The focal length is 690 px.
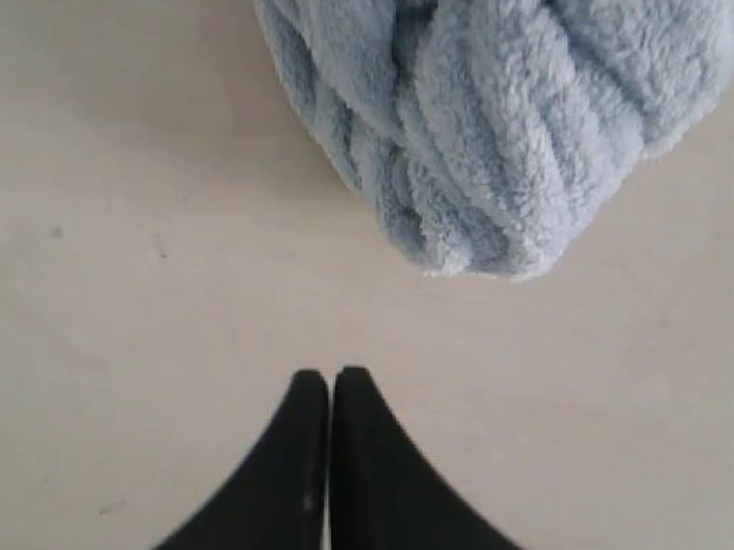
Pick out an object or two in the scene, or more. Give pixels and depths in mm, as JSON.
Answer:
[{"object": "towel", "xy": [510, 80], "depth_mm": 145}]

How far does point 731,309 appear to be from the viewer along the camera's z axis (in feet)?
0.959

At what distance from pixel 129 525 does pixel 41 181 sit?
0.134 m

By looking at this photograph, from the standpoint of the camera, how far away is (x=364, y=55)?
16.8cm

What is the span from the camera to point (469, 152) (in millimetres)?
157

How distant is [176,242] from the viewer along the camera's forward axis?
264 millimetres

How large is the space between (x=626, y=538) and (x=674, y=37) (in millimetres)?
216

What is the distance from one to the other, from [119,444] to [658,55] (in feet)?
0.730

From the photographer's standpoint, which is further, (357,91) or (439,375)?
(439,375)

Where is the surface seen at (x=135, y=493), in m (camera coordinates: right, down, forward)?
(-0.087, 0.082, 0.264)

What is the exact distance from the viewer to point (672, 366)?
11.40 inches

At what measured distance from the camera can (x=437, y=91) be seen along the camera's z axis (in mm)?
155

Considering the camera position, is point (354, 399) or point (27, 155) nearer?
point (354, 399)

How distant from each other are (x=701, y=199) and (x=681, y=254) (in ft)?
0.079

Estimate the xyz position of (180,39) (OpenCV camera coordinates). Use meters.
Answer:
(-0.073, -0.092, 0.263)

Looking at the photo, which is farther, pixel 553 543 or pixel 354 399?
pixel 553 543

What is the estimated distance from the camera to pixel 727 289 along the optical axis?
0.958 feet

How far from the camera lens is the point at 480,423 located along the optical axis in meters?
0.280
